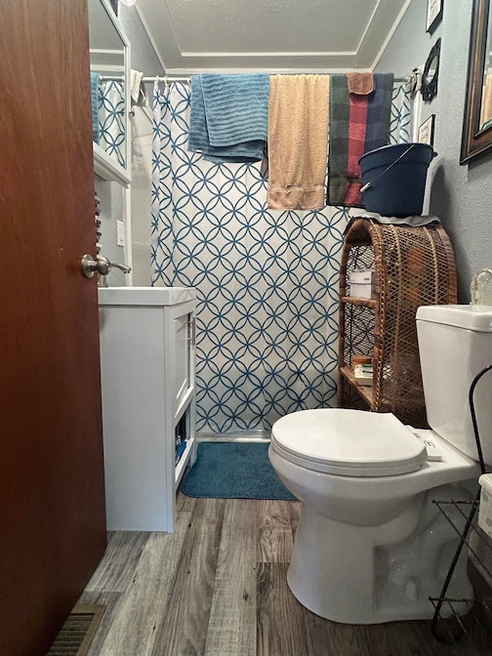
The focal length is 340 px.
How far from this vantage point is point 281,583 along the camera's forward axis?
3.30 ft

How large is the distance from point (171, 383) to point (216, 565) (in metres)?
0.56

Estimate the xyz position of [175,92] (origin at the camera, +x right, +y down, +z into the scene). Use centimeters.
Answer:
(-36, -122, 173)

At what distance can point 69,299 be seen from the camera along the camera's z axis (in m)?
0.85

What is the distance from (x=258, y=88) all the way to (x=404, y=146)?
82 cm

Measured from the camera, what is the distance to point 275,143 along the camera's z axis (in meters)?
1.62

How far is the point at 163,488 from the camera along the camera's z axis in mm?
1177

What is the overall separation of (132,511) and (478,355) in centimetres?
115

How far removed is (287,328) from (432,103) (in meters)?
1.22

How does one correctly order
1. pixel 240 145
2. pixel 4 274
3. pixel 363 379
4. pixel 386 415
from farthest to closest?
pixel 240 145 > pixel 363 379 > pixel 386 415 > pixel 4 274

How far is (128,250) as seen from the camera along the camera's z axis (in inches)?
63.4

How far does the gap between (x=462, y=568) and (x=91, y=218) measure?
4.47 feet

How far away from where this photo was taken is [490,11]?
0.98 metres

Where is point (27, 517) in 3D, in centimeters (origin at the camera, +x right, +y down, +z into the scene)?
(-44, 38, 72)

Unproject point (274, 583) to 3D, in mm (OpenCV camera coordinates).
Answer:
(83, 724, 1007)

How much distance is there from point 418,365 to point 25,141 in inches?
48.9

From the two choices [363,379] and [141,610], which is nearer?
[141,610]

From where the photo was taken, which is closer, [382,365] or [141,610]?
[141,610]

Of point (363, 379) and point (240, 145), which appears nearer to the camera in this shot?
point (363, 379)

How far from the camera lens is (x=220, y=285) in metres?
1.92

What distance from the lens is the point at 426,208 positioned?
140 centimetres

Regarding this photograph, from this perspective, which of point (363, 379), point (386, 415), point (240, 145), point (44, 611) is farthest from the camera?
point (240, 145)

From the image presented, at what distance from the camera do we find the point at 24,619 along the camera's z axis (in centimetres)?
72
